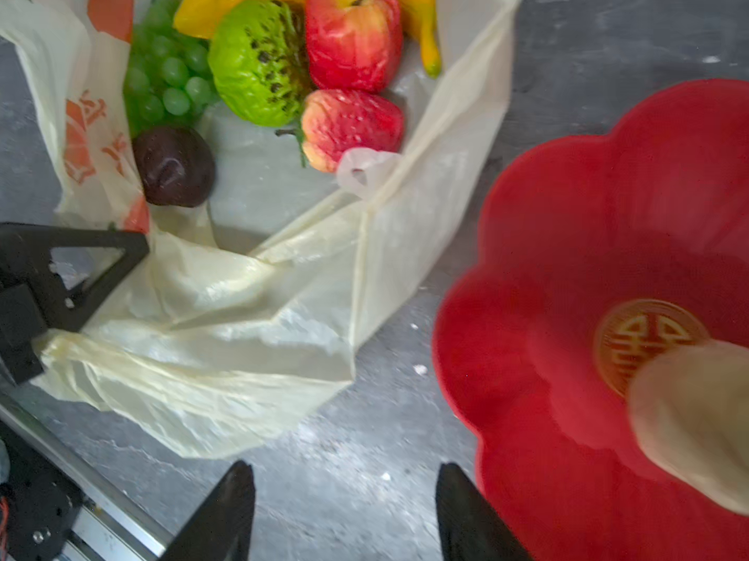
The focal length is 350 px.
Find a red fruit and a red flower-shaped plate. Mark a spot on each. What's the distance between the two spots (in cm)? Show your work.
Red fruit: pixel (352, 4), depth ≈ 20.8 cm
Red flower-shaped plate: pixel (684, 229), depth ≈ 21.0 cm
Gap across the image ≈ 23.4 cm
Depth gap = 21.0 − 20.8 = 0.2 cm
Total distance = √(gap across the image² + depth gap²) = √(23.4² + 0.2²) = 23.4 cm
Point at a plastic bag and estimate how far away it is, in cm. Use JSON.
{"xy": [226, 336], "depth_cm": 22.9}
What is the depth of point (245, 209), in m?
0.284
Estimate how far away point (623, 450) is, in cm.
20.9
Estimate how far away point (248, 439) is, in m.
0.202
